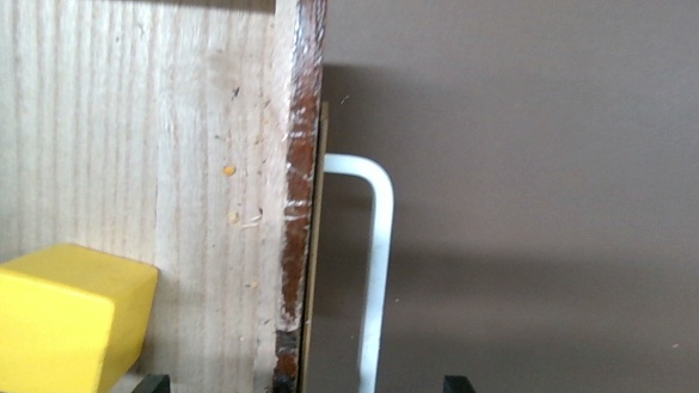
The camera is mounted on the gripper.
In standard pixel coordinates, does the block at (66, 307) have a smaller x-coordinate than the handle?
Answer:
yes
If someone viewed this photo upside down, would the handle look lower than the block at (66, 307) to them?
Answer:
yes
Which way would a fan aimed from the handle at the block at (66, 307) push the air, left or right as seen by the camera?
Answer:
left
